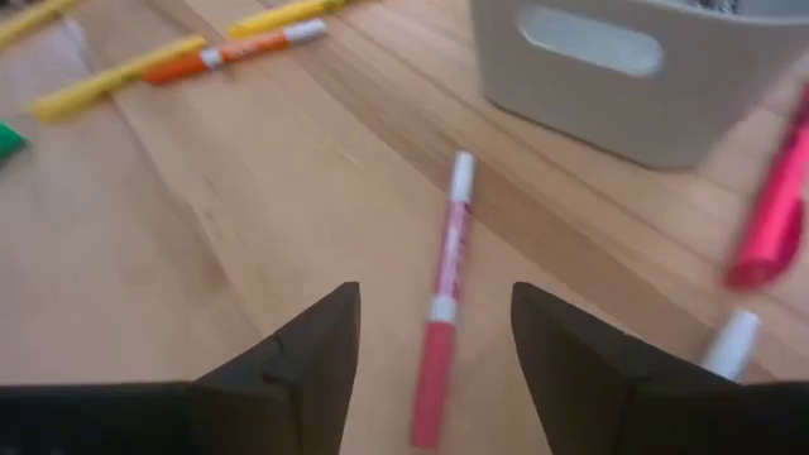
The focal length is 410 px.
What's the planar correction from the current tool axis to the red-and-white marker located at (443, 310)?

6 millimeters right / 34 millimeters down

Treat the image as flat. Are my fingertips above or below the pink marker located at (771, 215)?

below

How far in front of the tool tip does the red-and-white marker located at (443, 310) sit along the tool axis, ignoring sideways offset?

51 millimeters

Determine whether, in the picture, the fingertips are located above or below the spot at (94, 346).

above

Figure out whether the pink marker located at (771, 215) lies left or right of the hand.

right

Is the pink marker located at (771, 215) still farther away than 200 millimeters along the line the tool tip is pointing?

no

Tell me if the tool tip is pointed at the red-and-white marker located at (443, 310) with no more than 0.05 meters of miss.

yes

